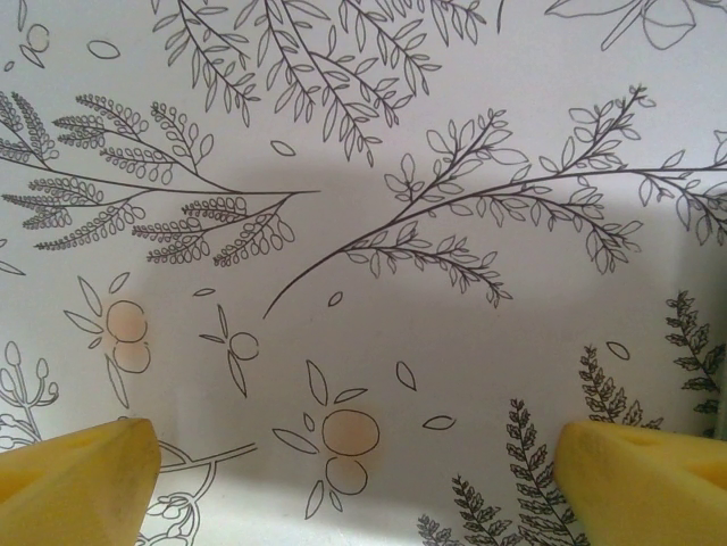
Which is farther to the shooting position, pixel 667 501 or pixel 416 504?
pixel 416 504

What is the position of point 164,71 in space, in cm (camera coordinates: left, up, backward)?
(4.5, 4.5, -9.7)

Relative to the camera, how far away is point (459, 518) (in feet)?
0.313

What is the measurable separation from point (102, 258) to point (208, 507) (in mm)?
64

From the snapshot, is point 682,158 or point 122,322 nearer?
point 682,158

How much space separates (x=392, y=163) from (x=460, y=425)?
0.187ft

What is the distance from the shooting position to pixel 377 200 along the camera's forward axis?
0.092 metres

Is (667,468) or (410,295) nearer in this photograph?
(667,468)

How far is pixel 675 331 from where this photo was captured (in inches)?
3.38

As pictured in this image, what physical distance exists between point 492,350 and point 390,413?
0.026 metres

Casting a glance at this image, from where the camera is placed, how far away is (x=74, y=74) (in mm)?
100

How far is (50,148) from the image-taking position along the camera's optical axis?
10.2 cm

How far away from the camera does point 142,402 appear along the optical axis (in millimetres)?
104

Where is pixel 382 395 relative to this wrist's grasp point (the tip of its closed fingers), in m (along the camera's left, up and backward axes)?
(-0.001, 0.008, -0.002)

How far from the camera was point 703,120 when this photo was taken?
0.269 feet

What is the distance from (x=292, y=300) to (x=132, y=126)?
0.053 meters

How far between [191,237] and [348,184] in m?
0.037

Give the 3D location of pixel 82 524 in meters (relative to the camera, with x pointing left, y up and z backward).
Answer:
(0.042, -0.037, -0.064)

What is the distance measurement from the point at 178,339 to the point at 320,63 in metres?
0.069

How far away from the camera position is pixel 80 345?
0.105 meters

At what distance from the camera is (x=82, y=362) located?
10.6cm

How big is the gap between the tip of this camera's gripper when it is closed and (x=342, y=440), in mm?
9

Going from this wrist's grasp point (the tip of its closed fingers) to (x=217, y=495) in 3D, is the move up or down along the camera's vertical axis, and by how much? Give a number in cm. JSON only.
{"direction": "down", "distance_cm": 1.8}

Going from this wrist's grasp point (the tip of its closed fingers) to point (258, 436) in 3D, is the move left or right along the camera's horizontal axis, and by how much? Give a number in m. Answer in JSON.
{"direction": "left", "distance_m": 0.027}

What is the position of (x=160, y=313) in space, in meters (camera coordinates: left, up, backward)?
(0.048, -0.009, -0.102)
